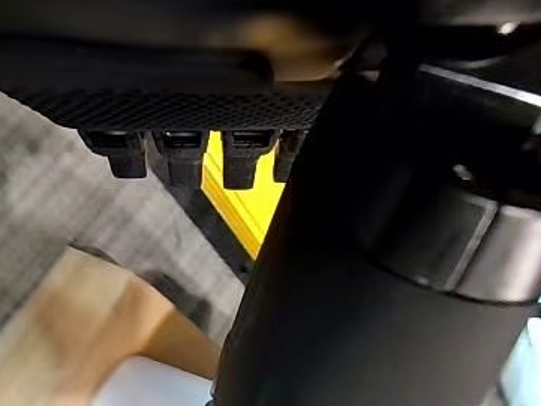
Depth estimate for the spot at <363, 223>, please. 56 millimeters.
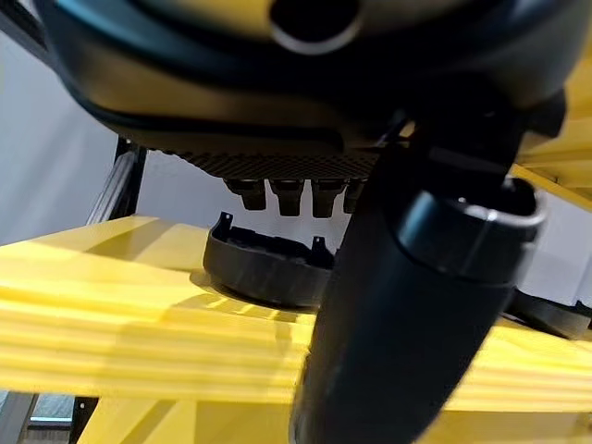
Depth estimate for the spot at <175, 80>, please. 48 millimeters.
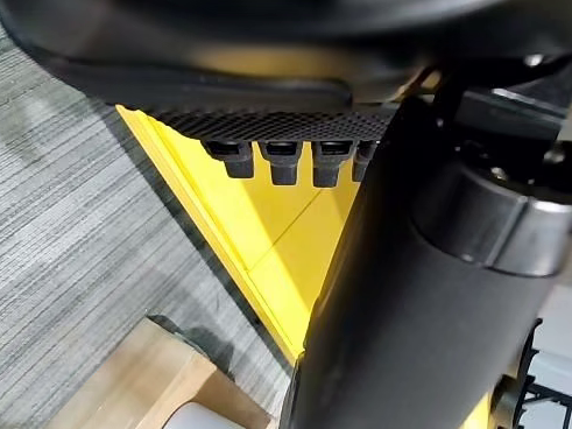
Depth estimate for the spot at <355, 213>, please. 67 millimeters.
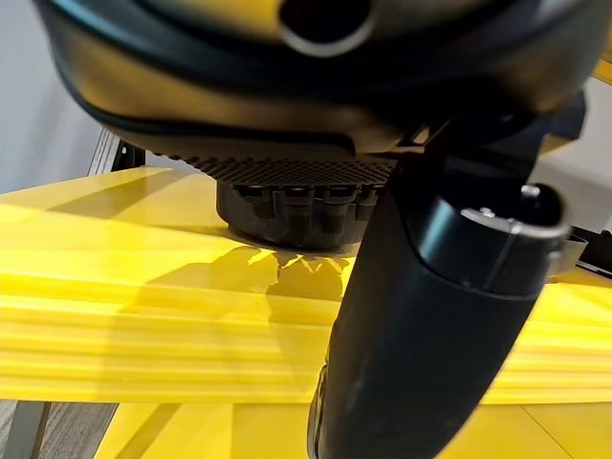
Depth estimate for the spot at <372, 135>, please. 58 millimeters.
